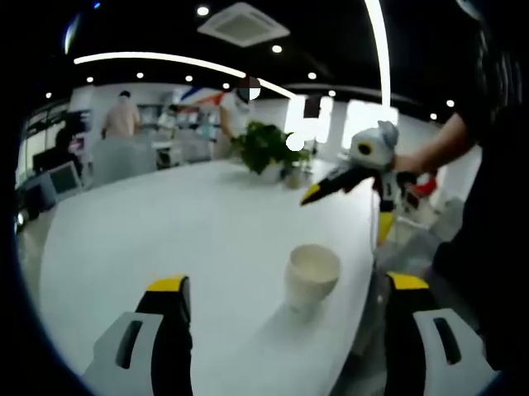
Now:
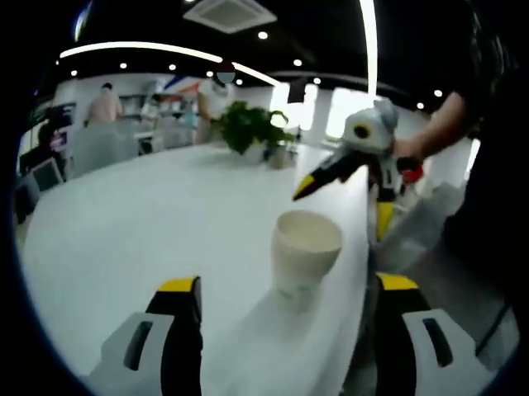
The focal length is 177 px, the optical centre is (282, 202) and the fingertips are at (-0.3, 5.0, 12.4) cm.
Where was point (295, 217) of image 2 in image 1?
[306, 250]
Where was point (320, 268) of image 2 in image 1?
[322, 292]
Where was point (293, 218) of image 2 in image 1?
[304, 251]
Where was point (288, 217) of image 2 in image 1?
[300, 251]
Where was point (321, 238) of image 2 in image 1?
[324, 268]
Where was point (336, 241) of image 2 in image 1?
[336, 271]
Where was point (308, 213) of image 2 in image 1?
[317, 246]
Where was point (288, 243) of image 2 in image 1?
[298, 274]
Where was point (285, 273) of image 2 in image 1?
[295, 294]
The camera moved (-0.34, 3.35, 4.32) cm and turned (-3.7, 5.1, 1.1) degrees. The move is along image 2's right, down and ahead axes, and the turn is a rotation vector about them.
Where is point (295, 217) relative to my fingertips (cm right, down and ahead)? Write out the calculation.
In image 1: (306, 250)
Lens distortion: too large to triangulate
Depth ≈ 19.7 cm
Right of the camera = (x - centre x) × depth / focal length = (295 - 282) × 19.7 / 177 = 1.4 cm
Down from the camera = (y - centre y) × depth / focal length = (217 - 202) × 19.7 / 177 = 1.7 cm
Offset = (right, down, depth) - fingertips = (1.4, 1.7, 19.7) - (-0.3, 5.0, 12.4) = (1.7, -3.3, 7.3) cm
Between the fingers? no
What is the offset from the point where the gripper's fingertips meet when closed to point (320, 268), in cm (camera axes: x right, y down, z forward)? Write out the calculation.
In image 1: (322, 292)
Lens distortion: too large to triangulate
Depth ≈ 15.6 cm
Right of the camera ≈ 3.6 cm
Down from the camera ≈ 6.2 cm
Offset = (right, down, depth) - fingertips = (3.6, 6.2, 15.6) - (-0.3, 5.0, 12.4) = (3.9, 1.2, 3.2) cm
Between the fingers? no
